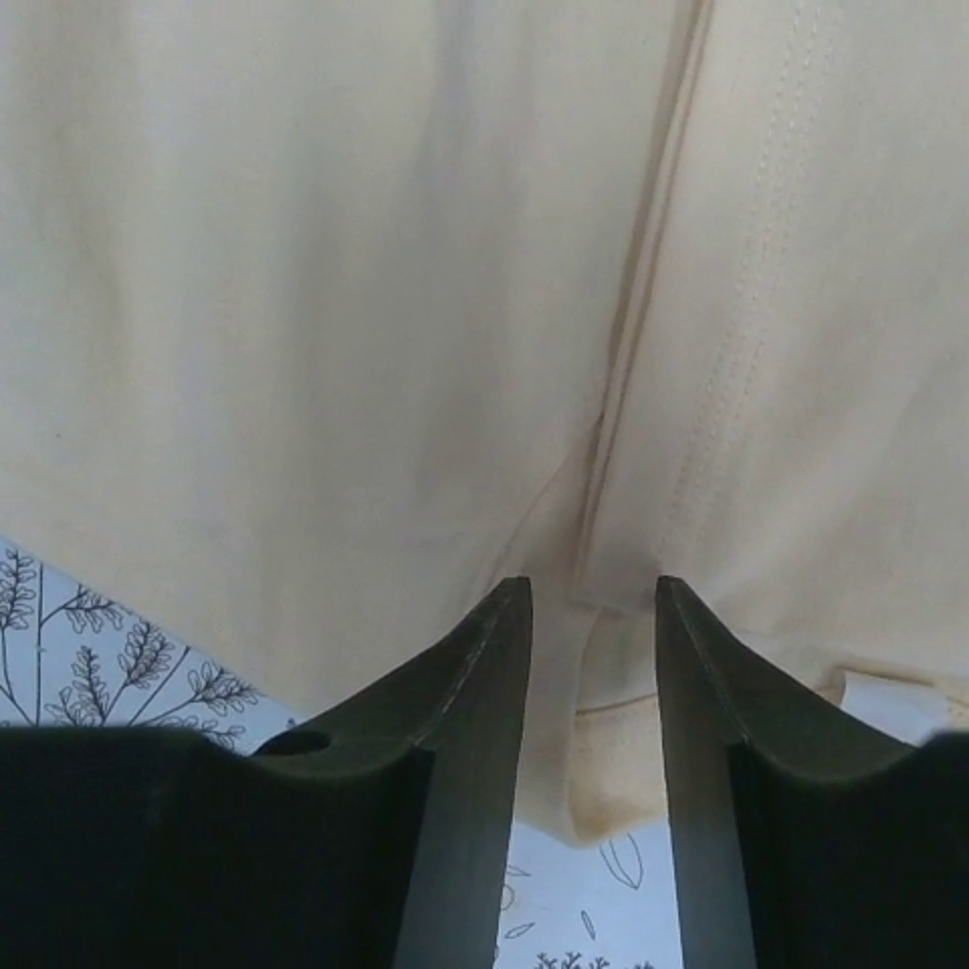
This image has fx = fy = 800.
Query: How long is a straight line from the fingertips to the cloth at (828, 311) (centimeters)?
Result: 7.0 cm from the fingertips.
